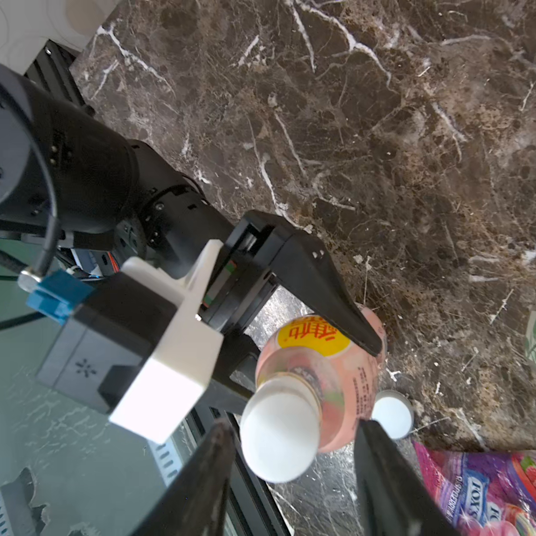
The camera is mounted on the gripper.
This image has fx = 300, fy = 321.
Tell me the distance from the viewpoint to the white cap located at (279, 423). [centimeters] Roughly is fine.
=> The white cap located at (279, 423) sits about 11 cm away.
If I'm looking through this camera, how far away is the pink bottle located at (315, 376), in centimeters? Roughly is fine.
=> Depth: 14 cm.
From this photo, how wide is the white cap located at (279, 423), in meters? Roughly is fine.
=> It's about 0.03 m across.
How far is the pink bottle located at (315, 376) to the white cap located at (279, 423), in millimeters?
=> 30 mm
